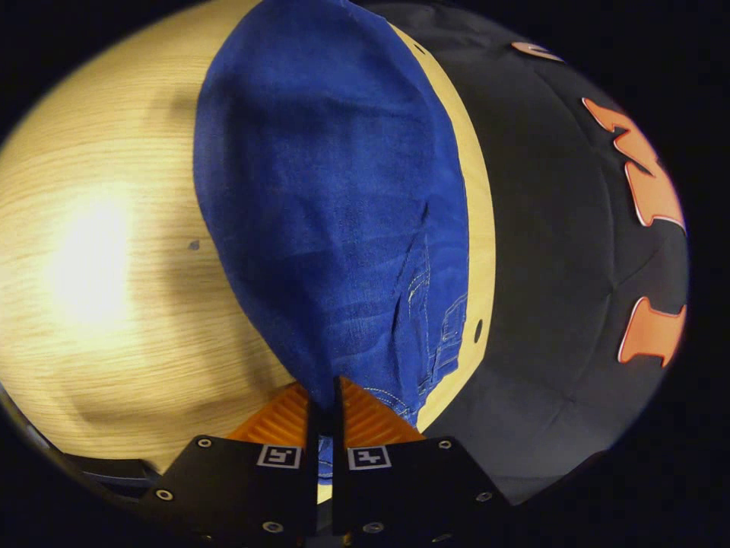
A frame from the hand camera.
distance from camera to the jeans at column 328, row 190: 0.119 metres
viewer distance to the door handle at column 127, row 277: Door handle not found
d(the spot at column 182, row 237, the spot at column 293, row 437): 0.097 metres
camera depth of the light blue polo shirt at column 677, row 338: No light blue polo shirt visible
